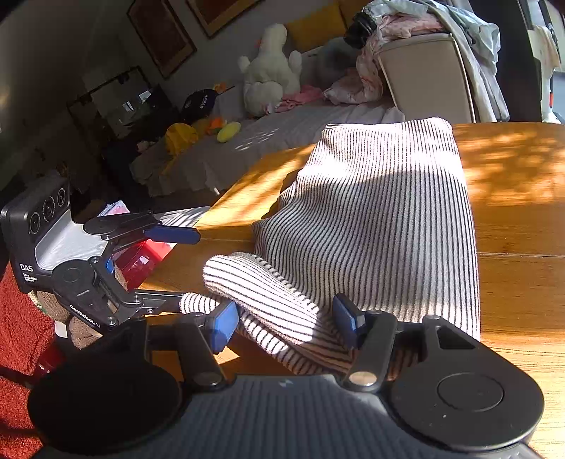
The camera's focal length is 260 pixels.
[request] Would you say the red box seen at 141,258 sits under 15 inches away from the camera? (Y/N)
[reply] N
[request] The spot at pixel 448,138 — depth? In inches, please. Just the number.
[reply] 9.0
[request] From the camera, how far is the spot at pixel 175,71? In inches, please. Just the number.
[reply] 81.3
[request] Assess if the spot at pixel 234,94 is at a larger distance from the camera than the spot at pixel 492,330. (Y/N)
[reply] Y
[request] What's the distance to the spot at pixel 186,270 from the camera position? In inches, please. Just the number.
[reply] 12.9
[request] Depth of the spot at pixel 159,83 from the viewer? In inches, please. Just the number.
[reply] 90.3
[request] Next, the distance between the spot at pixel 272,177 and the spot at pixel 175,71. In inches, please. Just the number.
[reply] 98.5
